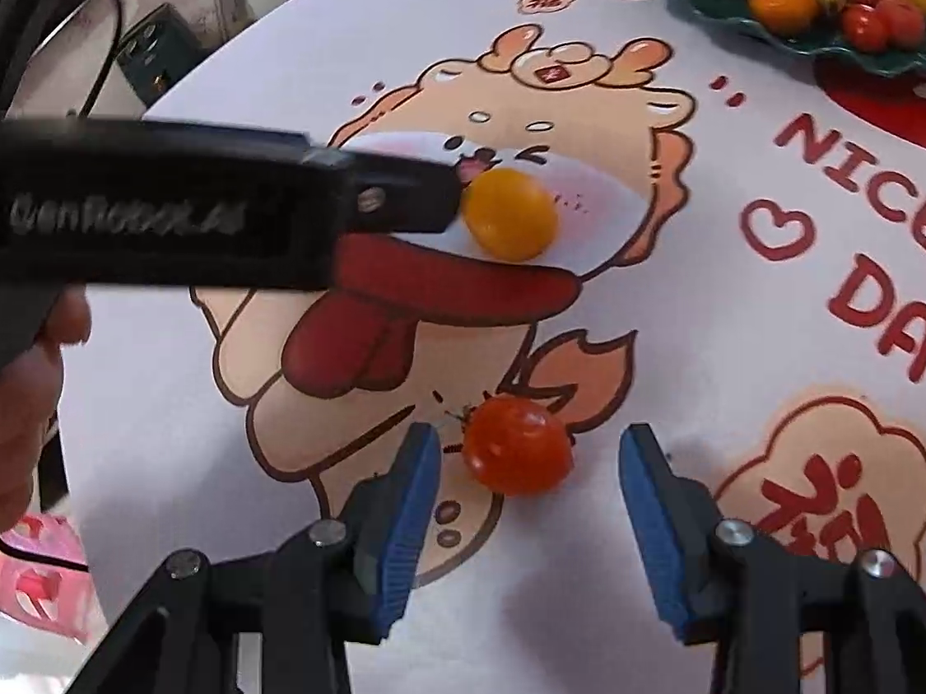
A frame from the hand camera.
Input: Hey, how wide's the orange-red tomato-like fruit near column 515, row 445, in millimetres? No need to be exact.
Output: Around 29mm.
